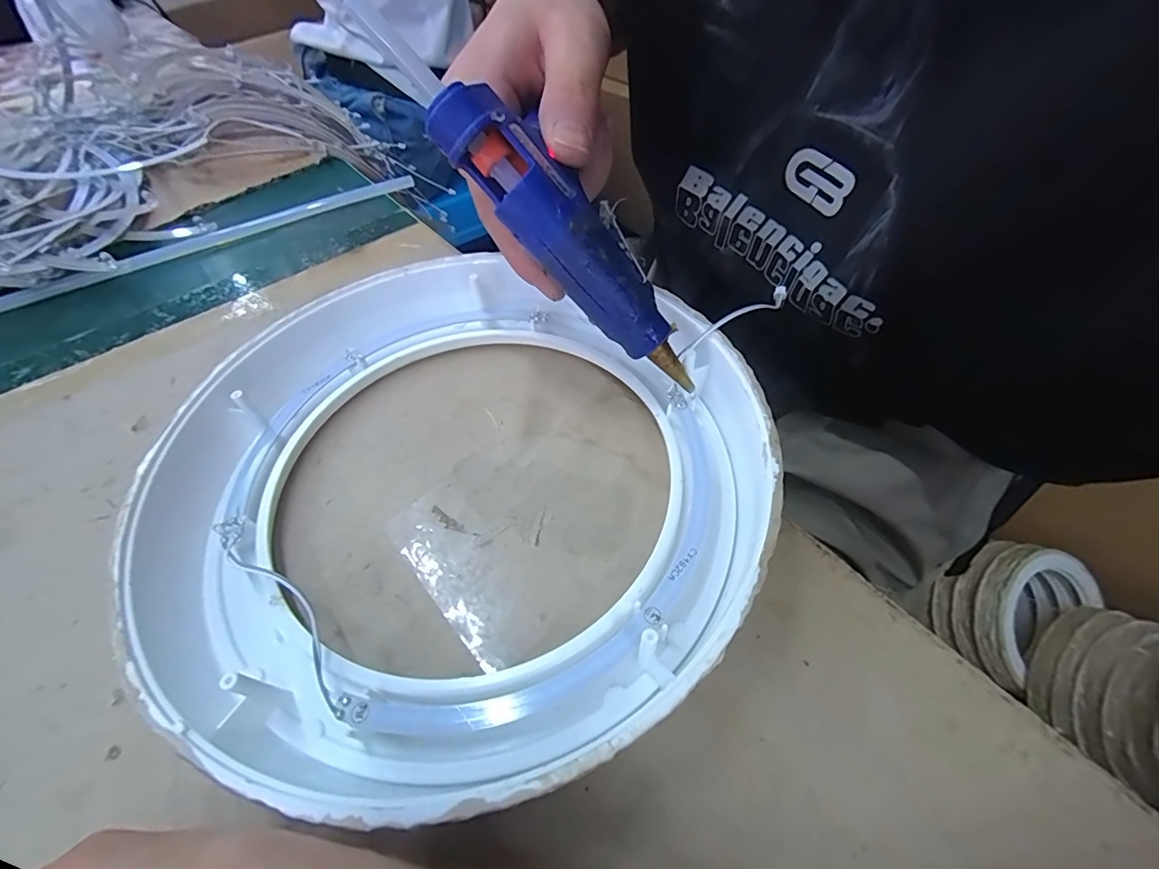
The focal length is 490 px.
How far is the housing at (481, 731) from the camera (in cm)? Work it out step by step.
Endpoints: (117, 536), (778, 532)
Real size ≈ 25.0 cm
Apparent size = sqrt((778 - 117)^2 + (536 - 532)^2) = 661 px
Depth = focal length * real size / apparent size = 490 * 25.0 / 661 = 18.5 cm
